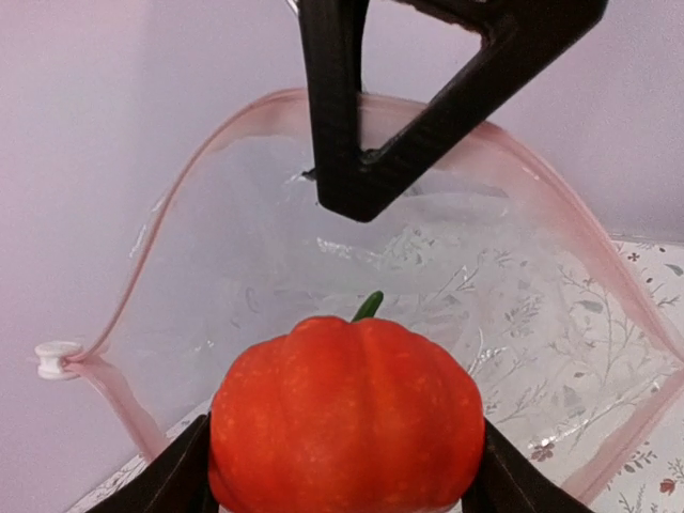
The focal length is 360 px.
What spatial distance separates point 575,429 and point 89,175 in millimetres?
646

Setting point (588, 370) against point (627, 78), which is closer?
point (588, 370)

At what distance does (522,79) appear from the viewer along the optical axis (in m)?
0.062

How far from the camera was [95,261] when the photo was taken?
1.515 feet

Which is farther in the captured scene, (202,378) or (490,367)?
(202,378)

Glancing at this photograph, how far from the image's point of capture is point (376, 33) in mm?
513

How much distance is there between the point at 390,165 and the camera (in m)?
0.084

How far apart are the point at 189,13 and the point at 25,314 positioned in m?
0.546

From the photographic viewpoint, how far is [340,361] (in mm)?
75

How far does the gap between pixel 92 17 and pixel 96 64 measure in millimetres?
88

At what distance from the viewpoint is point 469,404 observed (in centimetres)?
7.7

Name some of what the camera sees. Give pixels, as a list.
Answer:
- clear zip-top bag [267,267]

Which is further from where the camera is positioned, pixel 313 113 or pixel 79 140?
pixel 79 140

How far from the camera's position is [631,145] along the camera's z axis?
1.037ft

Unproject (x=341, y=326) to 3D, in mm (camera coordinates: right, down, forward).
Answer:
(1, 18, 87)

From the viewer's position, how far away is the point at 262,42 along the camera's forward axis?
54.5 cm

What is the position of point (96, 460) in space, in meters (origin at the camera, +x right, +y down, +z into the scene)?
(-0.426, 0.366, 0.471)

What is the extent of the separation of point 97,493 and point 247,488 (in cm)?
67.3
